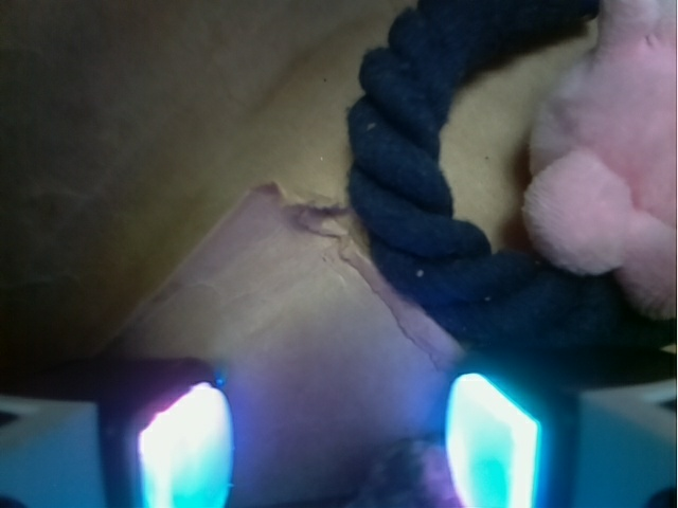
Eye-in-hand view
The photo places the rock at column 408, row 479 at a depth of 6.2 cm.
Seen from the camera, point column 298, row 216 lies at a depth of 6.8 cm.
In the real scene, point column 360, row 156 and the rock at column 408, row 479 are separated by 5.9 cm, point to point.
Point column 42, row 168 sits 5.4 cm from the camera.
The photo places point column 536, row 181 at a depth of 6.0 cm.
